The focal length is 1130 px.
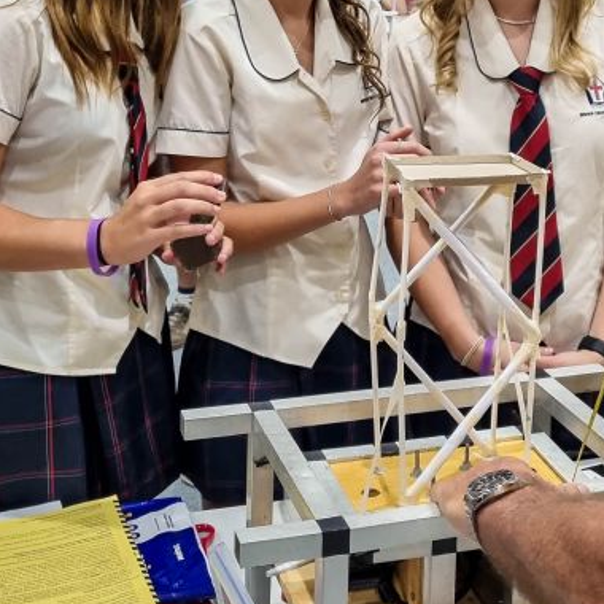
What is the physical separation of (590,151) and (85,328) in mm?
851

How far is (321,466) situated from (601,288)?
872 mm

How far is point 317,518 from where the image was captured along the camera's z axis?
1052 mm

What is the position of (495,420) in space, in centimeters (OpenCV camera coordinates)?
(21, 13, 126)

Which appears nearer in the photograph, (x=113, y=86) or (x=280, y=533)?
(x=280, y=533)

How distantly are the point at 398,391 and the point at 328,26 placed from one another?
0.77 m

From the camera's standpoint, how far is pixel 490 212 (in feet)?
5.89

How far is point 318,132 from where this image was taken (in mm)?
1760

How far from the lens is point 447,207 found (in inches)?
71.2

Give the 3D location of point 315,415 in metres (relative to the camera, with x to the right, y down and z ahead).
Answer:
(0.02, 0.13, 1.35)

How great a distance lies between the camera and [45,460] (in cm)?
166

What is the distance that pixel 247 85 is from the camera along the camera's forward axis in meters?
1.70

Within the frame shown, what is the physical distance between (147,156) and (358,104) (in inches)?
14.0

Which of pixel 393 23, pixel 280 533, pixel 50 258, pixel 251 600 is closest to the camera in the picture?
pixel 280 533

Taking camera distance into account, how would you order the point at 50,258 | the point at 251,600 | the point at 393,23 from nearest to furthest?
the point at 251,600
the point at 50,258
the point at 393,23

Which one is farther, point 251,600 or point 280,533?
point 251,600

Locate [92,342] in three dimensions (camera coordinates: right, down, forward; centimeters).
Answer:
(-30, 6, 165)

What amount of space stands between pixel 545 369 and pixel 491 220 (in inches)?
15.0

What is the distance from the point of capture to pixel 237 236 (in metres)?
1.70

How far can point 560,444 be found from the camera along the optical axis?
1.64 meters

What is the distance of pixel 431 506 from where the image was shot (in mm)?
1100

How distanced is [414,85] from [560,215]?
33 cm

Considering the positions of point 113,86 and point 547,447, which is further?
point 113,86
